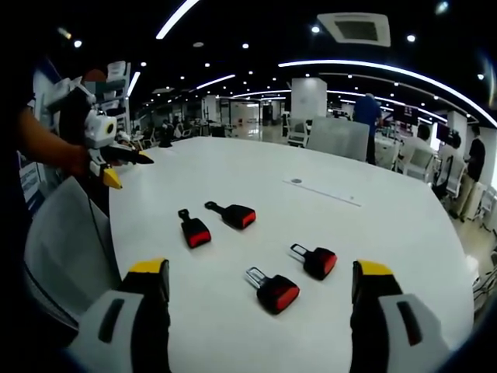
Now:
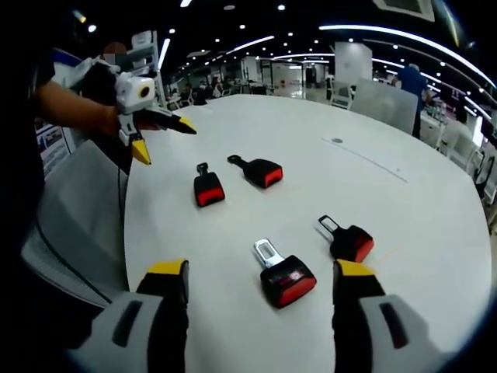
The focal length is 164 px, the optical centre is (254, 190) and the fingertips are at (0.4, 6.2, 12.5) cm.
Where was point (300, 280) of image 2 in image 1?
[288, 290]
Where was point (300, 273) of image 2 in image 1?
[287, 285]
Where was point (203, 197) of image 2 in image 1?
[194, 240]
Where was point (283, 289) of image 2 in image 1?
[277, 297]
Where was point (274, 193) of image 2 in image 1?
[250, 232]
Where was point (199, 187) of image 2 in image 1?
[188, 232]
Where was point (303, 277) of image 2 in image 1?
[290, 288]
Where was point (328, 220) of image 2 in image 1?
[298, 247]
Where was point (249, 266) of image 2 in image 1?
[244, 289]
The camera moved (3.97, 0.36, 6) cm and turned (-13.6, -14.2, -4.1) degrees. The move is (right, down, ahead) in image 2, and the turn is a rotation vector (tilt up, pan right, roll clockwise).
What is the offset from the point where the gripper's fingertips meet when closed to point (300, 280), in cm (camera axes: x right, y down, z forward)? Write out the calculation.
Same point in image 1: (288, 290)
Lens distortion: too large to triangulate
Estimated depth ~ 13.8 cm
Right of the camera ~ 4.4 cm
Down from the camera ~ 8.8 cm
Offset = (right, down, depth) - fingertips = (4.4, 8.8, 13.8) - (0.4, 6.2, 12.5) = (4.0, 2.6, 1.3) cm
Is that point where the fingertips would close? no
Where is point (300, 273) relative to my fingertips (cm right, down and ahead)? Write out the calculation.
Same point in image 1: (287, 285)
Lens distortion: too large to triangulate
Estimated depth ~ 14.5 cm
Right of the camera ~ 4.6 cm
Down from the camera ~ 8.2 cm
Offset = (right, down, depth) - fingertips = (4.6, 8.2, 14.5) - (0.4, 6.2, 12.5) = (4.2, 2.0, 2.0) cm
Is that point where the fingertips would close? no
